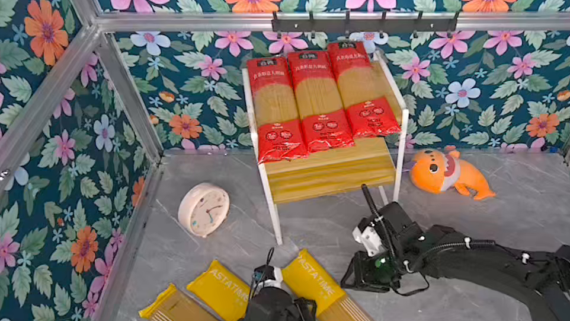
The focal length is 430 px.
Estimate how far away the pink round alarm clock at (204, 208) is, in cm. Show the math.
Edges: (190, 232), (219, 185)
True span ~ 12.7 cm
Span in the image = sqrt((219 - 190)**2 + (232 - 185)**2) = 55 px
Depth = focal length * true span / span in the image = 430 * 12.7 / 55 = 99.3 cm
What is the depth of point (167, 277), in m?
0.997
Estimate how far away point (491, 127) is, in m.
1.209
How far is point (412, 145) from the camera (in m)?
1.257
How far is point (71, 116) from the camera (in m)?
0.921
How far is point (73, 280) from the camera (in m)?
0.924
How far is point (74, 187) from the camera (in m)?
0.921
